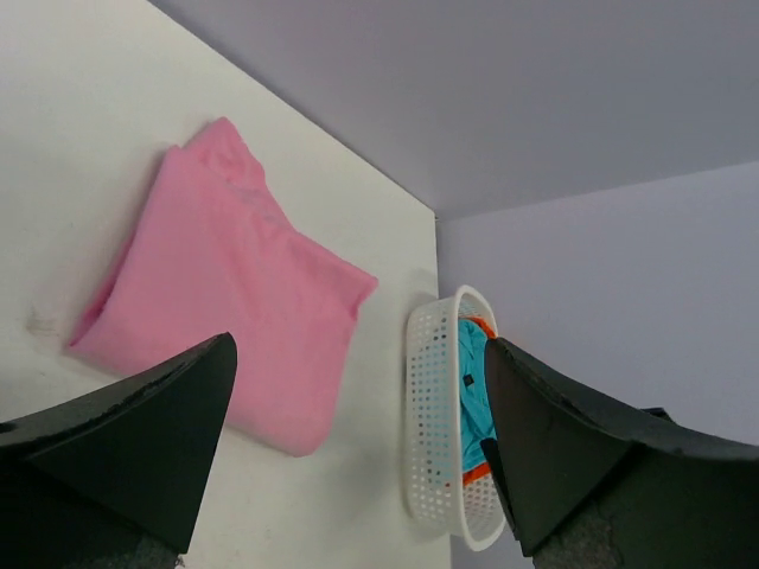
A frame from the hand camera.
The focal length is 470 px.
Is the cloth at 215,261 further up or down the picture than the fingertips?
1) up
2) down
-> 1
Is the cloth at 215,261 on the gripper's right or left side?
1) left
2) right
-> 1
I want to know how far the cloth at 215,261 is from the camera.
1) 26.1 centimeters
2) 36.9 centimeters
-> 2
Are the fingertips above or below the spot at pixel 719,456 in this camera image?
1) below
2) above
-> 2
